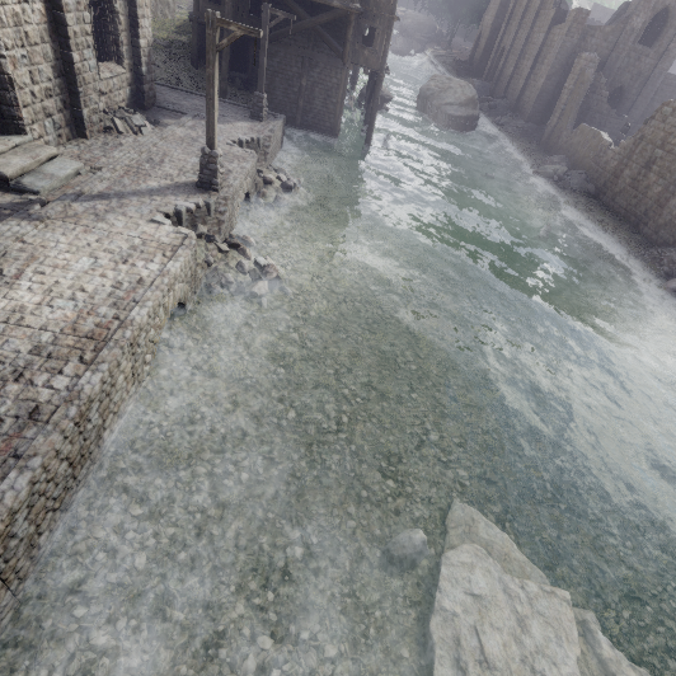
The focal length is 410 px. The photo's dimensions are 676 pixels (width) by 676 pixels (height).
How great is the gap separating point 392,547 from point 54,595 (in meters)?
5.68

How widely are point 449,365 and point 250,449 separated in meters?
7.15

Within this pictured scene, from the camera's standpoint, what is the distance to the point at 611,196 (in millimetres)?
28133

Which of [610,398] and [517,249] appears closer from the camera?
[610,398]

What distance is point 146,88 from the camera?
61.5 ft

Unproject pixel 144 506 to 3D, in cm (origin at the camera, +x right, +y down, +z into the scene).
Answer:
(-358, 312, 759)

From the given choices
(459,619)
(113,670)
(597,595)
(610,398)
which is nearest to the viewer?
(113,670)

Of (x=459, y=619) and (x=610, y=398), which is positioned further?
(x=610, y=398)

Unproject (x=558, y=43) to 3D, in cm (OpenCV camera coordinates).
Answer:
(1997, -2656, 3670)

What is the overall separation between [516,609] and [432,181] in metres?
26.0

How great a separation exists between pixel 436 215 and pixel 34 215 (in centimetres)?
1867

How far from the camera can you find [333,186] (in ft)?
72.7

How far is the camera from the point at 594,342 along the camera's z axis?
1635 cm

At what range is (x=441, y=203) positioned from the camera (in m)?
24.8

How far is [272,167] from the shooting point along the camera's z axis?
814 inches

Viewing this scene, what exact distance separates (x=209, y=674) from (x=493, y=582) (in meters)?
5.25

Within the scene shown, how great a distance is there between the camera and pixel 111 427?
8132 millimetres

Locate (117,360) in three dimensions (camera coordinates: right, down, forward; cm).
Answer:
(-416, 43, 785)

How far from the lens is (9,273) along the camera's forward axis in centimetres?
905

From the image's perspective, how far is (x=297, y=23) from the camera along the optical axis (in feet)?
76.6

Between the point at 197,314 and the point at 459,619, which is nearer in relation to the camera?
the point at 459,619

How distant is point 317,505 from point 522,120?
45.5 metres

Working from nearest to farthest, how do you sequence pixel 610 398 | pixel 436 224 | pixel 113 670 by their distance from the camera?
pixel 113 670
pixel 610 398
pixel 436 224
